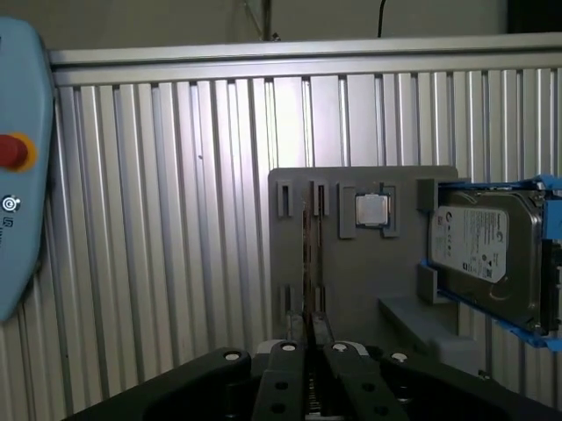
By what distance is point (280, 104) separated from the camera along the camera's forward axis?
14.35 inches

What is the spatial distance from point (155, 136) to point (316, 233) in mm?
196

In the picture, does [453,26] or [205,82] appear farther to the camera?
[453,26]

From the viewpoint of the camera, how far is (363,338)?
37.8 cm

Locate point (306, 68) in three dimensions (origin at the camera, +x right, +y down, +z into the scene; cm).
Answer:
(2.5, -15.3, 36.2)

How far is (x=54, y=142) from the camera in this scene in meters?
0.35

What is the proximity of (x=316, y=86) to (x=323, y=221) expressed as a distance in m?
0.14

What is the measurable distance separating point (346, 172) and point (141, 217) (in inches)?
8.67

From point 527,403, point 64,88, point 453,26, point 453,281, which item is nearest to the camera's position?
point 527,403

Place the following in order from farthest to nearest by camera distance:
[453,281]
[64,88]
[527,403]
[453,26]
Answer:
[453,26]
[64,88]
[453,281]
[527,403]

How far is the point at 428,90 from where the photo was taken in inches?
14.62

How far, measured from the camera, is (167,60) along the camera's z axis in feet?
1.16

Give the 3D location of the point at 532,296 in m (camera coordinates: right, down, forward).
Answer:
(0.172, 0.056, 0.236)

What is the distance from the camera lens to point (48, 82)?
12.87 inches

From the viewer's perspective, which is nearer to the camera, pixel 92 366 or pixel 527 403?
pixel 527 403

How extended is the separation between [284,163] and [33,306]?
1.003 feet

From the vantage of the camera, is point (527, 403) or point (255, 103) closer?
point (527, 403)

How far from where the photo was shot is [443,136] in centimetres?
37.6

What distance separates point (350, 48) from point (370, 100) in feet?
0.19

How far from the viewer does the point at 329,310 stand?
0.37 metres

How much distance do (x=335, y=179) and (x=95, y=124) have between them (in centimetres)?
25.5

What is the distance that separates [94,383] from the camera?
1.223 ft

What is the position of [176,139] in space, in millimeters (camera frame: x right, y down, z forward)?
(-110, -78, 361)
